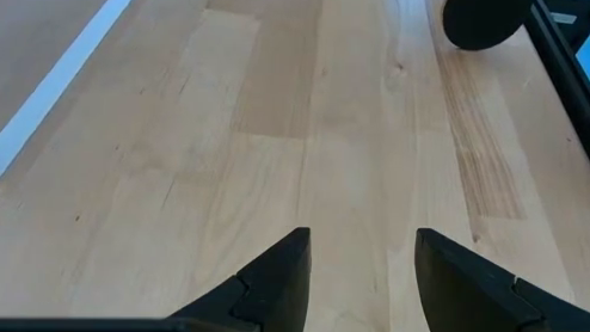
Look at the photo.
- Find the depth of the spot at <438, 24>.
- 33.4 cm.
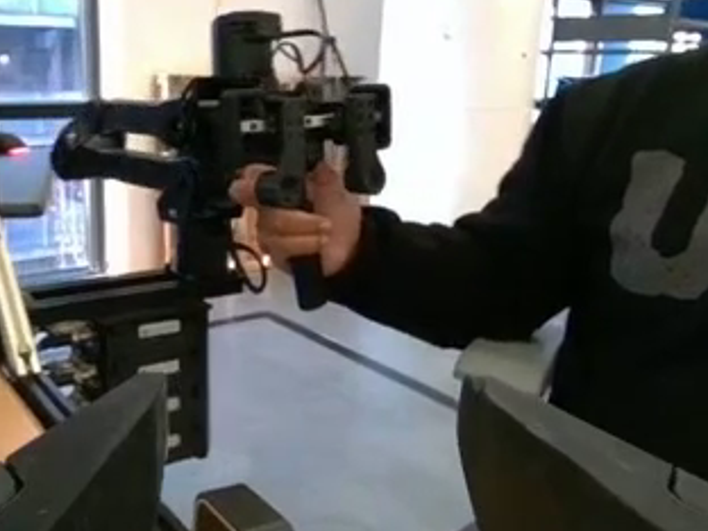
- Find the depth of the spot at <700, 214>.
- 57.1 cm.
